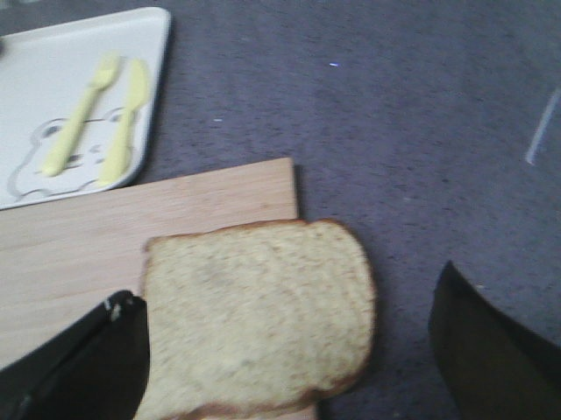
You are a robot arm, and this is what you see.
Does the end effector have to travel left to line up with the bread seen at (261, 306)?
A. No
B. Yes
B
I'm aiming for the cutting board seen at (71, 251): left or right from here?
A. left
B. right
A
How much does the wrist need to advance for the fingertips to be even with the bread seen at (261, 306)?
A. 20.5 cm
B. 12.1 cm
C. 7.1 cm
B
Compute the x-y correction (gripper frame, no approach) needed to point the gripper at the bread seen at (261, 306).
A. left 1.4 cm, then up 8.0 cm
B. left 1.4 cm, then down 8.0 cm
B
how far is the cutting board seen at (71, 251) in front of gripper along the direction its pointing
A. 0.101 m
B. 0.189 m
B
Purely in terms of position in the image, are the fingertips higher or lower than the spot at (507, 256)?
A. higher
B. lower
B
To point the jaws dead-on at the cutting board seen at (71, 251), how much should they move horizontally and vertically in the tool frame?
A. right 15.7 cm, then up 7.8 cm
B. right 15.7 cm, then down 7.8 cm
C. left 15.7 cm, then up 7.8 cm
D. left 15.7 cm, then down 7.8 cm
D
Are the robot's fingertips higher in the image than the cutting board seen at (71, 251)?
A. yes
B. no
B
